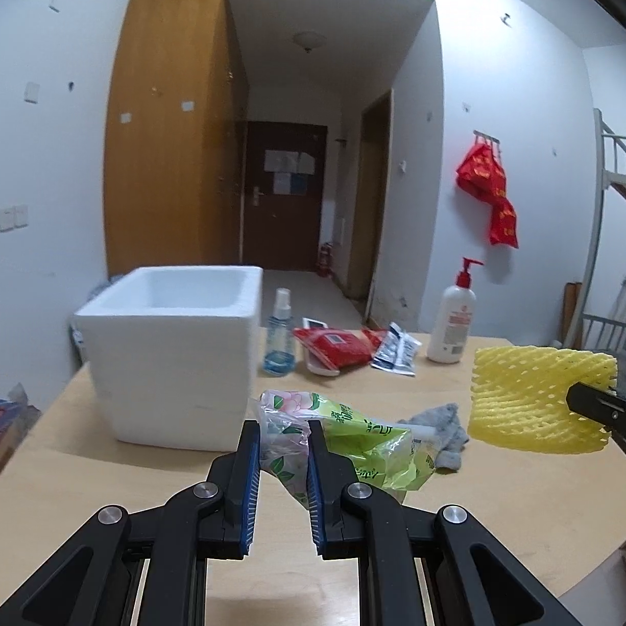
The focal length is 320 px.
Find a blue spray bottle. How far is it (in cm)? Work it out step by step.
Pixel: (278, 335)
Edge pixels: (276, 376), (289, 290)
Span in the image = sqrt((289 - 276)^2 + (376 - 290)^2) = 87 px
Physical span ≈ 13.2 cm
Distance = focal length * physical span / span in the image = 320 * 13.2 / 87 = 48.6 cm
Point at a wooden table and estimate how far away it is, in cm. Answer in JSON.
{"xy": [74, 479], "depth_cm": 26.5}
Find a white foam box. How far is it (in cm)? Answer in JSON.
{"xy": [176, 351], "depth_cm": 27.0}
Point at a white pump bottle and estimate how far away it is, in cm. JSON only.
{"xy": [452, 320], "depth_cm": 49.5}
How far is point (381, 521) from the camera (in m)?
0.066
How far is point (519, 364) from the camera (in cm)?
16.2
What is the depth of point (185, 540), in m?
0.060
